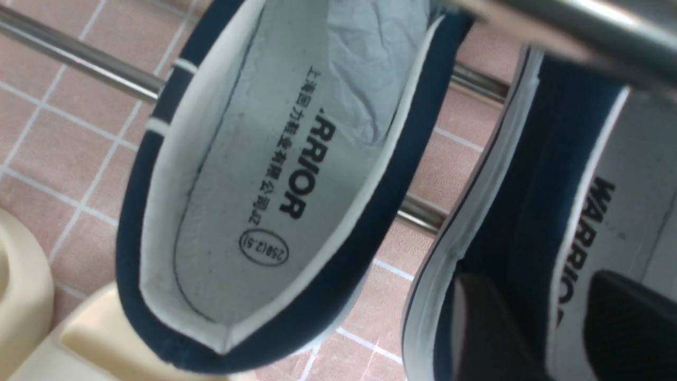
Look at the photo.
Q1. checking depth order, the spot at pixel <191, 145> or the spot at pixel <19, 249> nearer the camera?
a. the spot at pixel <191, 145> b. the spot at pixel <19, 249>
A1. a

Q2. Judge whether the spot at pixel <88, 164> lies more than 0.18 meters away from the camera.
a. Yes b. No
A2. a

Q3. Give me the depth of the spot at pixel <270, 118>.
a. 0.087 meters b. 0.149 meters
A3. b

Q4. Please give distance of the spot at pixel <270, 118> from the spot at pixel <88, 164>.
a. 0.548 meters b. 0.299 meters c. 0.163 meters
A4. c

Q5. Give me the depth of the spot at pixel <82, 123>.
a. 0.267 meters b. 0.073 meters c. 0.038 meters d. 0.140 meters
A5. a

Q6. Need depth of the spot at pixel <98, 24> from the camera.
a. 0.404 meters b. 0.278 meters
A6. b

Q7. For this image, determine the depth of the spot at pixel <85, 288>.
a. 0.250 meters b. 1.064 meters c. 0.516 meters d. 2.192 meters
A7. a

